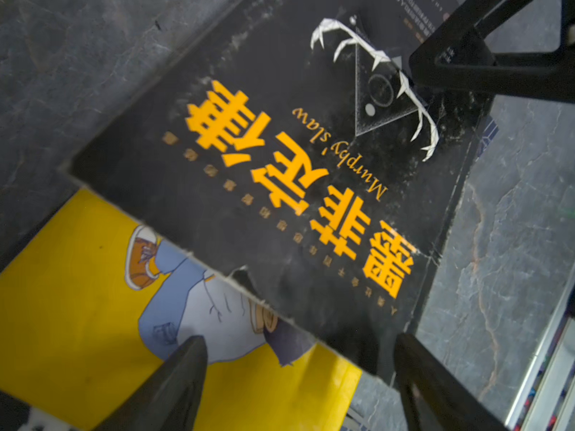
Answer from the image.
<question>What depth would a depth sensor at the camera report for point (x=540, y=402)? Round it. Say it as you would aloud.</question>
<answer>Nineteen centimetres</answer>
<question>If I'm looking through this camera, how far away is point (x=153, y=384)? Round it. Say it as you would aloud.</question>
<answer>Seven centimetres</answer>
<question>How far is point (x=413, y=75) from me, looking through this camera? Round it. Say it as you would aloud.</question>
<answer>Thirteen centimetres</answer>
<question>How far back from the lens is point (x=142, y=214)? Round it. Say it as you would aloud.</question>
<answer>Nine centimetres</answer>
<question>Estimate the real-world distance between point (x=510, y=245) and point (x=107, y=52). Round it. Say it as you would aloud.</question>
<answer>Thirty-one centimetres</answer>
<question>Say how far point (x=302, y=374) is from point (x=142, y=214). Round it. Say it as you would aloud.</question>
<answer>Nine centimetres</answer>
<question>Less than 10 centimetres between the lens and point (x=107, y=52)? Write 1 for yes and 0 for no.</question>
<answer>0</answer>
